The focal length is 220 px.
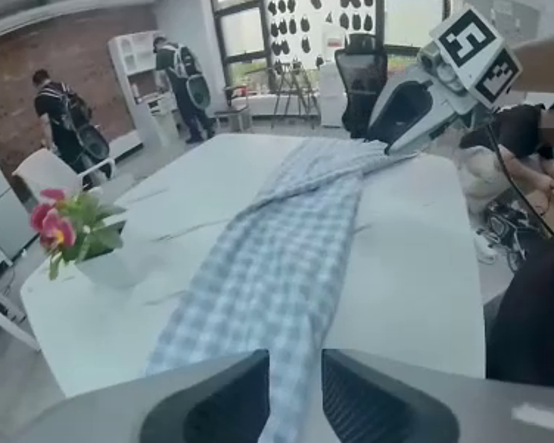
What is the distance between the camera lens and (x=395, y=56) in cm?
249.9

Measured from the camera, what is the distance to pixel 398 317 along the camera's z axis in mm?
186

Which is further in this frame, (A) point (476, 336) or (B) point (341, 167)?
(B) point (341, 167)

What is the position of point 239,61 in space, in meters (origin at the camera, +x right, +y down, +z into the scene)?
(-0.675, -2.789, 3.436)

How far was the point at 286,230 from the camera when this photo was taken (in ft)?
0.971

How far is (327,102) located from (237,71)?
189.3 cm

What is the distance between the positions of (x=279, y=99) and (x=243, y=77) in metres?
0.924

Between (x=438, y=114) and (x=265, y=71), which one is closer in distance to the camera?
(x=438, y=114)

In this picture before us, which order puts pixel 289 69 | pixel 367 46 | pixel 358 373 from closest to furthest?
pixel 358 373 < pixel 367 46 < pixel 289 69

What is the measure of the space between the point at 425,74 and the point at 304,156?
0.973 feet

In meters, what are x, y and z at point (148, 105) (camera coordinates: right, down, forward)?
(-2.029, -1.849, 3.084)

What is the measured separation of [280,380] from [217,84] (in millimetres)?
4415

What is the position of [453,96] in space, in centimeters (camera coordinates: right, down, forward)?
(19.7, -14.8, 19.5)

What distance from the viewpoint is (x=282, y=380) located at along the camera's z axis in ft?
0.503

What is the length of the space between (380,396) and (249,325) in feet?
0.508

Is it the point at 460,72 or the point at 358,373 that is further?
the point at 460,72

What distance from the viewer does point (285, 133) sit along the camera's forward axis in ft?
9.769

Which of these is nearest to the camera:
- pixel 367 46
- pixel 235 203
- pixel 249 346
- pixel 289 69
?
pixel 249 346

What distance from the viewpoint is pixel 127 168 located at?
3020 mm

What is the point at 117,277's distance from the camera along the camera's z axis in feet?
0.796

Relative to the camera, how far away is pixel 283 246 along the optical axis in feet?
0.898

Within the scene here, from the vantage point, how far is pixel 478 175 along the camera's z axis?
1094mm

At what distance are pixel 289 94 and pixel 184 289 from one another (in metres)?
3.623
